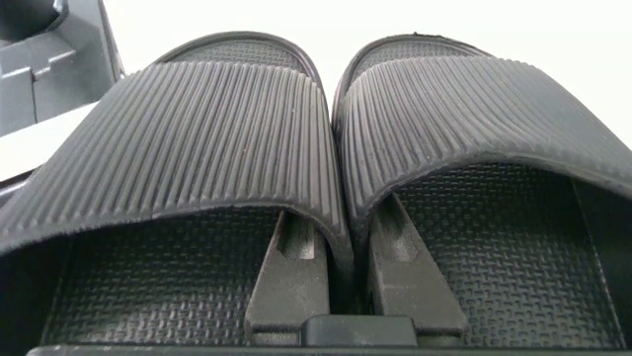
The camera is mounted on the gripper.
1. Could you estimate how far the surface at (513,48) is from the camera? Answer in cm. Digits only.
33.9
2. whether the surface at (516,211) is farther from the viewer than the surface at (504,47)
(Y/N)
N.
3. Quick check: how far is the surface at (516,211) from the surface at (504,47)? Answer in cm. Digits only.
32.1
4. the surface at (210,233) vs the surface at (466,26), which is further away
surface at (466,26)
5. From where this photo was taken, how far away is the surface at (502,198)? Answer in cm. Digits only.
10.9
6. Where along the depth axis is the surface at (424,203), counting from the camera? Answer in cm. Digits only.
10.8
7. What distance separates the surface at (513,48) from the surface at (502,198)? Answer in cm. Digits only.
30.8
